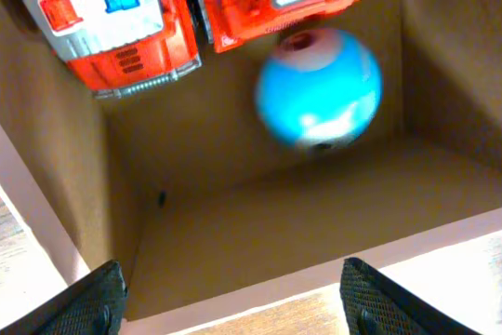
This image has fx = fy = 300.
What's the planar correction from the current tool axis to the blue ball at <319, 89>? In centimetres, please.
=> Right 3.9 cm and up 4.3 cm
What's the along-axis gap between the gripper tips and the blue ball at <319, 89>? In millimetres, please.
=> About 72 mm
